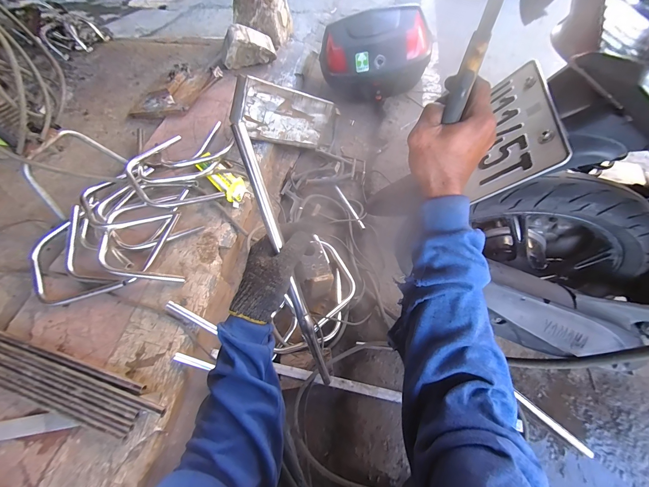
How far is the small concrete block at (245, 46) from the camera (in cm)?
144.6
